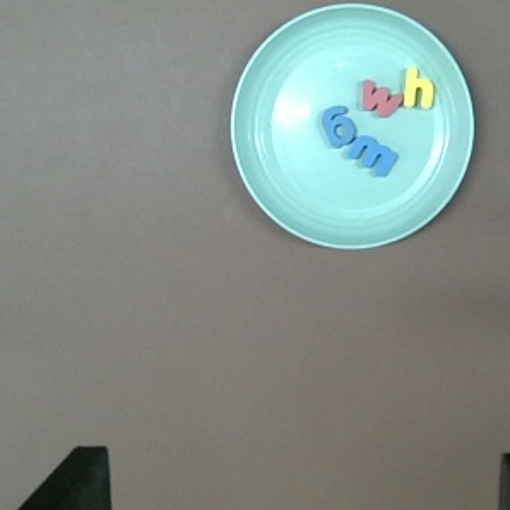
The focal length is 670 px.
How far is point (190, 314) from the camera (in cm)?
59.8
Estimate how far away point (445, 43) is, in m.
0.560
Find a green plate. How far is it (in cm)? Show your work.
Location: (291, 185)
Edge pixels: (352, 4), (352, 249)
Apparent size = 249 − 4 = 245 px
Actual size ≈ 20.1 cm
Distance = focal length × actual size / apparent size = 670 × 20.1 / 245 = 55.0 cm
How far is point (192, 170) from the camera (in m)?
0.579
